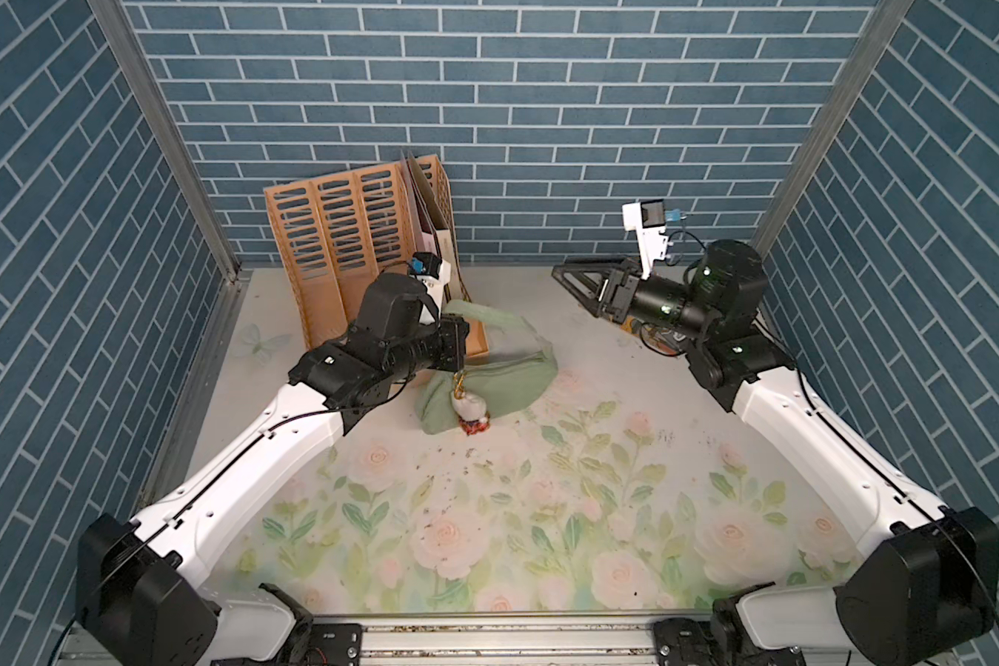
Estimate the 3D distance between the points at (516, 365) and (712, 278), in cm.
38.3
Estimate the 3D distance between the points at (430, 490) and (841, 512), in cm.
59.5
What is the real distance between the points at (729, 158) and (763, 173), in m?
0.084
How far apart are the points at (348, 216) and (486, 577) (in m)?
0.694
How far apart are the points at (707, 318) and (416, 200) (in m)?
0.505
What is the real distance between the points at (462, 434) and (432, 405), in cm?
6.7
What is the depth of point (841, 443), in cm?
48.7
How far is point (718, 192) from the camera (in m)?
1.124
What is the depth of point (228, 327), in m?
1.137
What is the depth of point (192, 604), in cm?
41.1
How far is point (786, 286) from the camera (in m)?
1.149
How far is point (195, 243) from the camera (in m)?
1.135
